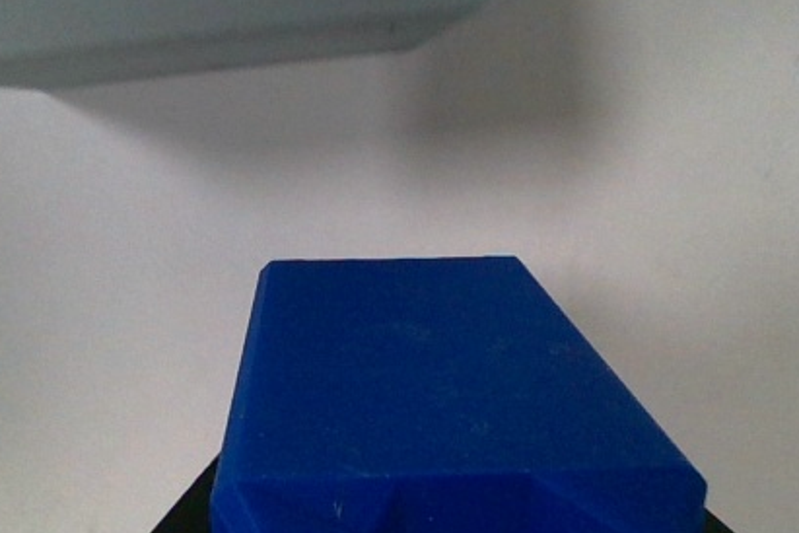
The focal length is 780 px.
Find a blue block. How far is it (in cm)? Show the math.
Pixel: (457, 522)
Opposite edges: (212, 505), (702, 505)
Size in pixels = 702 - 212 = 490 px
Actual size ≈ 4.5 cm
Distance = focal length · actual size / size in pixels = 780 · 4.5 / 490 = 7.2 cm
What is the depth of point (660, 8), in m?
0.203
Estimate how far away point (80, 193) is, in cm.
19.5
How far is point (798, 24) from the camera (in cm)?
20.7
